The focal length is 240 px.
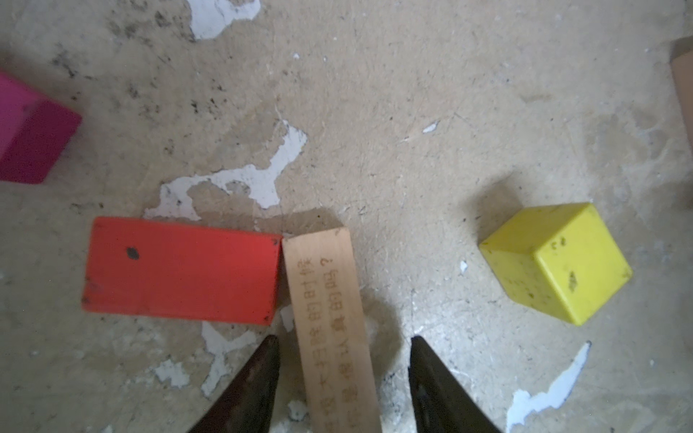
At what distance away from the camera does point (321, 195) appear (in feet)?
0.34

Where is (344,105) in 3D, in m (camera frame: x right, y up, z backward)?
(0.000, 0.044, -0.105)

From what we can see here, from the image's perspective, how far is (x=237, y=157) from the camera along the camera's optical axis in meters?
0.10

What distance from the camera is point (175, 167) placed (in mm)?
96

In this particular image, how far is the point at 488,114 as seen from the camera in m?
0.11

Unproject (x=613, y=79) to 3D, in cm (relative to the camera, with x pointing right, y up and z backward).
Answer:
(13.5, 6.3, -12.2)

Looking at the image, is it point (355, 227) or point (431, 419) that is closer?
point (431, 419)

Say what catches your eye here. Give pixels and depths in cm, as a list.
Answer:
- red block (181, 270): 8.1 cm
- engraved plain wood bar (329, 318): 8.7 cm

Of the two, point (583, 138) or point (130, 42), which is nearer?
point (130, 42)

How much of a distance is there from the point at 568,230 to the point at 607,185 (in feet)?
0.22

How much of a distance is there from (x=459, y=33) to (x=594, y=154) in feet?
0.28

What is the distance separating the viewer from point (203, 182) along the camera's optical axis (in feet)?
0.32

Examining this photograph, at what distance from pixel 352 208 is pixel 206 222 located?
5.9 cm

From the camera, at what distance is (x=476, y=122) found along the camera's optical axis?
11.3 centimetres

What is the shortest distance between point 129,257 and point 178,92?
6.1cm

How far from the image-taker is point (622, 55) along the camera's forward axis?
0.12 m

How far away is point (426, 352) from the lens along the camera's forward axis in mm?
83

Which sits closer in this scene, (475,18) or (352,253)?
(352,253)
